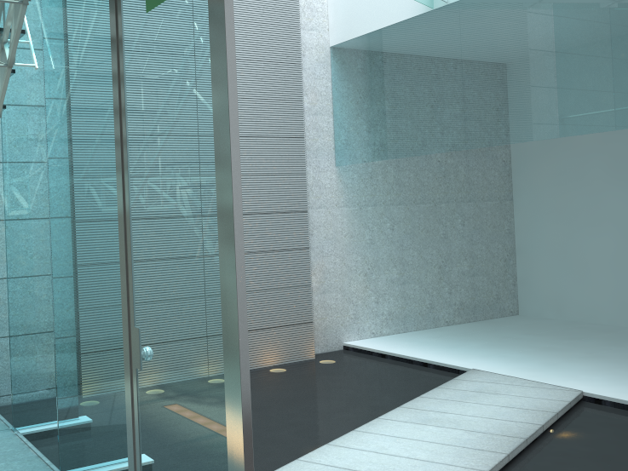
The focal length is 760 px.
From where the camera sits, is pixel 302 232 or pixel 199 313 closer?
pixel 199 313

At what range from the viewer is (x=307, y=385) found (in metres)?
5.45

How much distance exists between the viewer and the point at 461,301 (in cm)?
764

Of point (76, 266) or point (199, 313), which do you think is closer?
point (199, 313)

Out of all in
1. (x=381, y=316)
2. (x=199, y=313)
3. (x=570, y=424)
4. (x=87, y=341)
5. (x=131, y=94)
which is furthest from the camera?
(x=381, y=316)

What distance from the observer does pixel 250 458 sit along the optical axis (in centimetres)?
200

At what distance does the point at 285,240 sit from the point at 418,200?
1686 mm

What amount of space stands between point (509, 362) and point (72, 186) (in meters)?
3.75

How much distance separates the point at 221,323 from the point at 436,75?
404cm

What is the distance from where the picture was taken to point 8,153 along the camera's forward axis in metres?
4.09

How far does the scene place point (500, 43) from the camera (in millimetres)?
5147

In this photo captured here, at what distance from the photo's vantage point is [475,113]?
17.6 ft

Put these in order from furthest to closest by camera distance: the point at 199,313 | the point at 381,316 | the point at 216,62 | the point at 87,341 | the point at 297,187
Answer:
the point at 381,316
the point at 297,187
the point at 87,341
the point at 199,313
the point at 216,62

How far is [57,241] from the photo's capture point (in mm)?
3362

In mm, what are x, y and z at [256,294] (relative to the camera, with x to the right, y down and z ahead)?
(-466, 470, 6066)

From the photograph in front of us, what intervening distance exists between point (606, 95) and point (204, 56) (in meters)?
3.21

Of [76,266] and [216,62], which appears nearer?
[216,62]

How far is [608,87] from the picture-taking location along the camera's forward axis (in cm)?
452

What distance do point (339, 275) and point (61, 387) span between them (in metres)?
3.66

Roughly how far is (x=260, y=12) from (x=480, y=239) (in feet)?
10.8

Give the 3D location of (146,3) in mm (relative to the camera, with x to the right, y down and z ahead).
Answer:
(-542, -748, 2382)

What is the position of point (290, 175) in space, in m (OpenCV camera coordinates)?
(-0.19, -0.50, 6.27)

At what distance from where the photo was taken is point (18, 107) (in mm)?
3861
